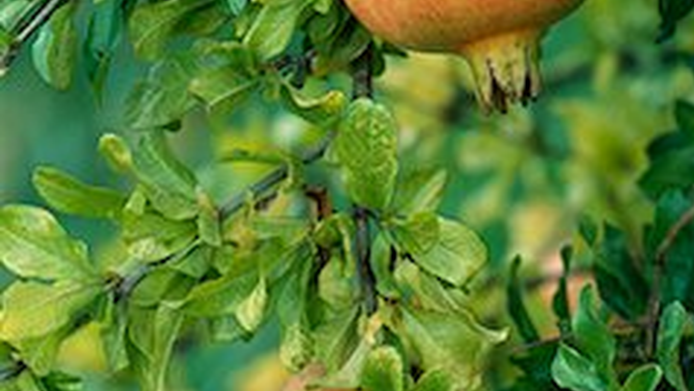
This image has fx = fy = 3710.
> Let me know the depth of the fruit calyx at pixel (505, 68). Answer in feet. A rough figure will do.
4 ft
> How far away does the brown branch at pixel (357, 208) sit from the point where this was shot? Answer in feet. A rough figure will do.
4 ft
> Please tell me whether the spot at (590, 164) or the spot at (374, 290) is farther from the camera.
the spot at (590, 164)
> From the viewpoint of this shot, is the spot at (386, 313) under 8.3 ft away?
yes
